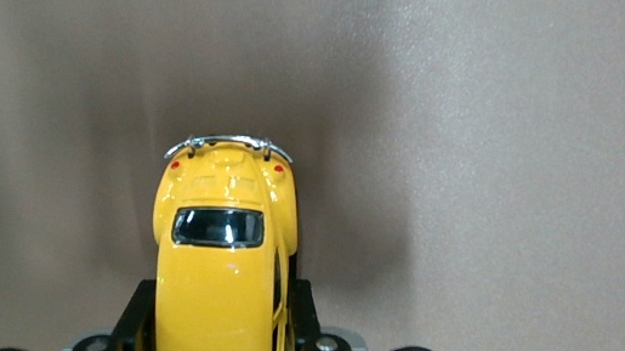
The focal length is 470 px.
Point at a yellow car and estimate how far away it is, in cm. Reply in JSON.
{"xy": [226, 207], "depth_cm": 13.4}
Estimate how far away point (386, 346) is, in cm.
16.3
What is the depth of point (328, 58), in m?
0.152
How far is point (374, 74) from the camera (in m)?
0.151
